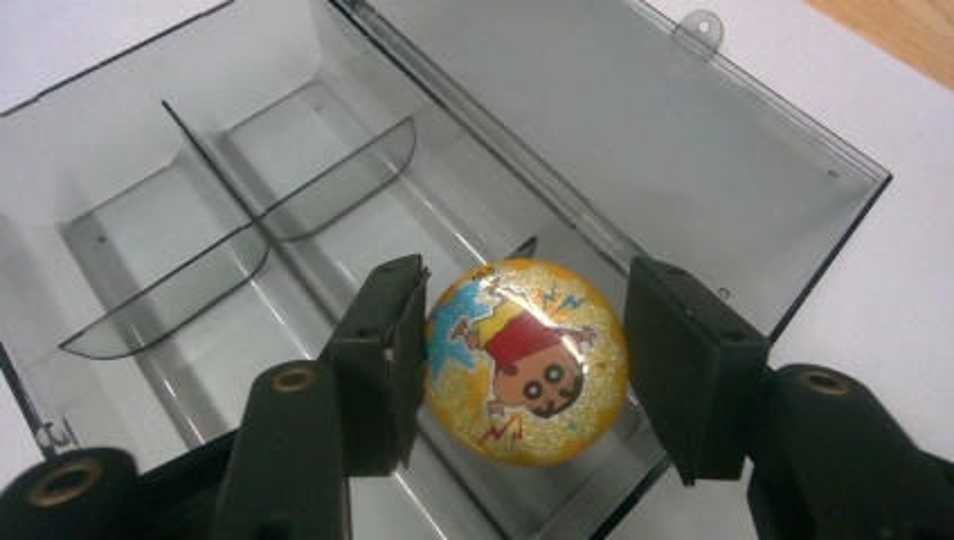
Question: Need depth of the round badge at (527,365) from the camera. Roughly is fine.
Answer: About 9 cm.

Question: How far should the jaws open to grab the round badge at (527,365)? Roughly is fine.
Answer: About 4 cm.

